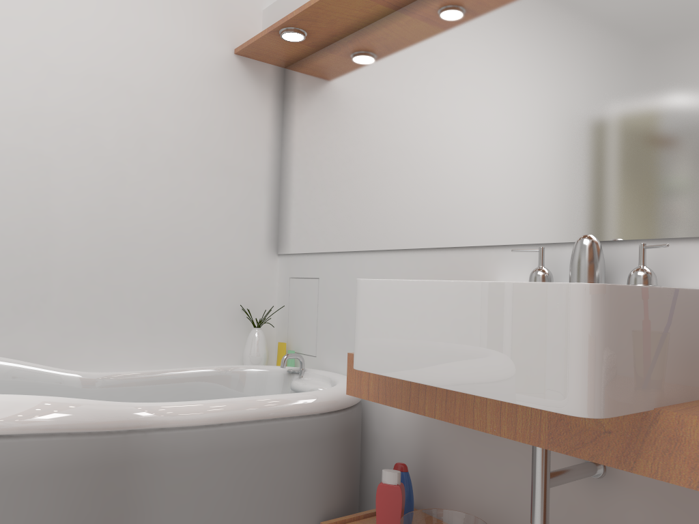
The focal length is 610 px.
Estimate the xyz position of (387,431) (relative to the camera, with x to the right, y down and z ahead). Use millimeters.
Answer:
(135, 607, 2165)

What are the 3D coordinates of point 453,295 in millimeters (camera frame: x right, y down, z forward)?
(208, 66, 1207)

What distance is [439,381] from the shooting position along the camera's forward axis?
1.22 meters

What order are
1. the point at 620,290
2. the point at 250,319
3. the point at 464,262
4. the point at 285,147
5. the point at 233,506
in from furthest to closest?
the point at 285,147
the point at 250,319
the point at 464,262
the point at 233,506
the point at 620,290

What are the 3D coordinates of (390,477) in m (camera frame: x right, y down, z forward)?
(0.12, 0.63, 1.76)

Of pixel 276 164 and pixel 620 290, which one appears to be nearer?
pixel 620 290

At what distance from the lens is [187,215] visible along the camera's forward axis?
2.57m

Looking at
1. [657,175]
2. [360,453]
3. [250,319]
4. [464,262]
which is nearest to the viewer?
[657,175]

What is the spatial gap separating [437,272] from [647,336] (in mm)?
983

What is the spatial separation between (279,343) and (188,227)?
651 millimetres

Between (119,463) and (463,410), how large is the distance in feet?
2.80

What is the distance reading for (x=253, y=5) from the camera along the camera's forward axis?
277 cm

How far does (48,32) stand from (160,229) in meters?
0.84

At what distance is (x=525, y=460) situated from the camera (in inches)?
66.7

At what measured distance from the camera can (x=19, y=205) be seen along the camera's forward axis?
2189 mm

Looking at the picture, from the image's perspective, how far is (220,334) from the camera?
2.66m

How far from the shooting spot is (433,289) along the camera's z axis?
1.25 meters

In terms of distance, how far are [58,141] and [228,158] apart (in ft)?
2.28

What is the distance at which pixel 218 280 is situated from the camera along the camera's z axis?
265 centimetres

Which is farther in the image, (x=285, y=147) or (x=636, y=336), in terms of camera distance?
(x=285, y=147)

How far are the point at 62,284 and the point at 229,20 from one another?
4.45 feet

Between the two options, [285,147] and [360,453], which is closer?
[360,453]

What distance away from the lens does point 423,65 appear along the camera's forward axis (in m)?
2.10
